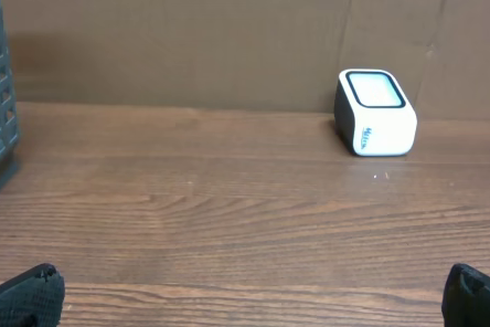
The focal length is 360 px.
Operator: Ignore everything else; how wide is the scanner? No need to be exact.
Robot: 4 inches.
